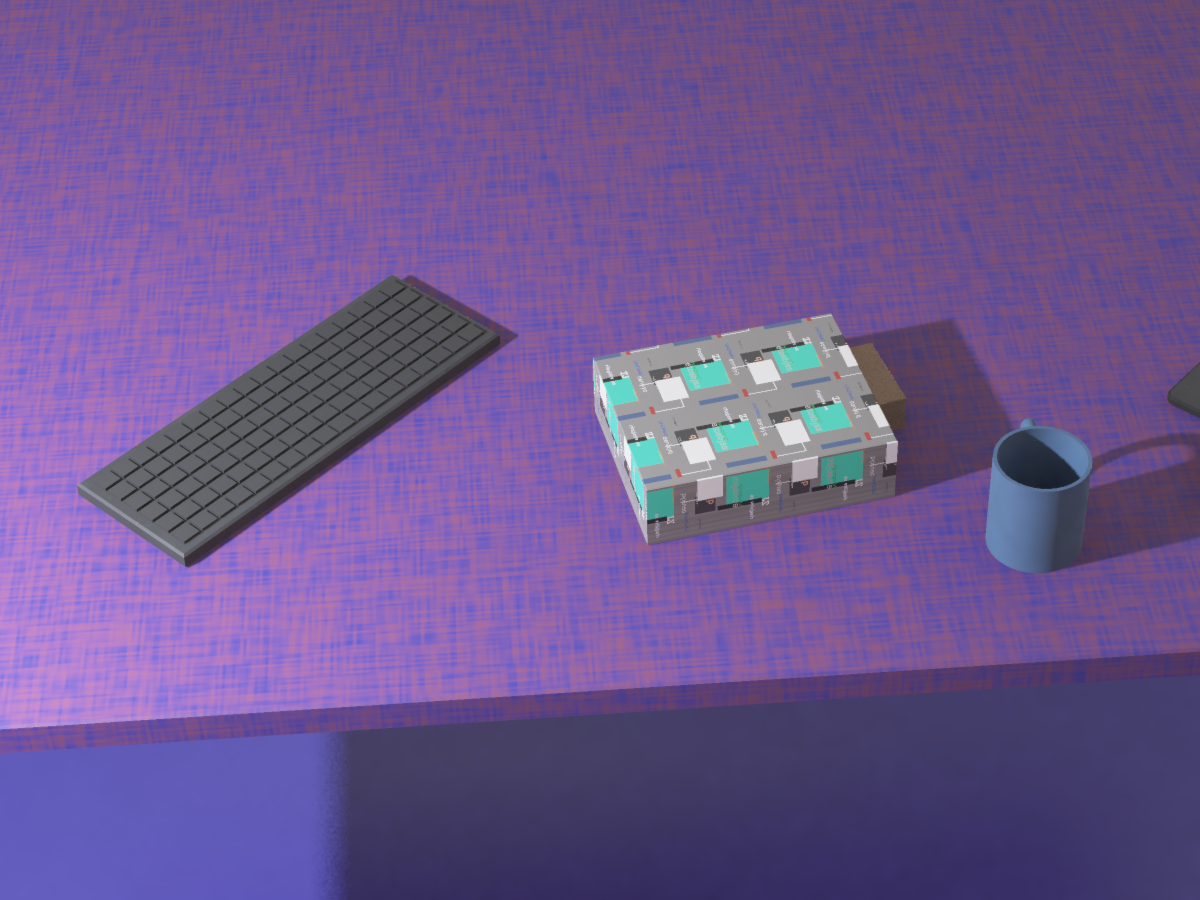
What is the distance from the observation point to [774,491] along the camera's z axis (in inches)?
83.37

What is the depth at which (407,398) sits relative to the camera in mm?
2243

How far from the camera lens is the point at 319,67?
263.7cm

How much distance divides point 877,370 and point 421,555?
410mm

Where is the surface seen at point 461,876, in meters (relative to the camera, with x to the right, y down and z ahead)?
(-0.145, 0.448, 2.837)

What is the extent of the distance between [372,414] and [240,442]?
0.364 ft

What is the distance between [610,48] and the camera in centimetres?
264.7

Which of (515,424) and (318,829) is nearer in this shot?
(515,424)

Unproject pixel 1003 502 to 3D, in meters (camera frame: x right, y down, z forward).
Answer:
(0.307, 0.040, 2.058)

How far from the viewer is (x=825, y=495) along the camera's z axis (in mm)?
2135

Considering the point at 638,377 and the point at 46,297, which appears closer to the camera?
the point at 638,377

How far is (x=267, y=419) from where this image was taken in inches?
87.45

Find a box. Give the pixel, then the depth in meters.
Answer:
[743, 428], 2.132 meters

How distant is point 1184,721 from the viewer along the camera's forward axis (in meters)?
2.971

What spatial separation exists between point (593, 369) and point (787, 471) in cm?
20.2

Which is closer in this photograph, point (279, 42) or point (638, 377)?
point (638, 377)

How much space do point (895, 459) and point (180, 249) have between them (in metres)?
0.703

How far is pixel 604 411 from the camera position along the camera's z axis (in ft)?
7.210
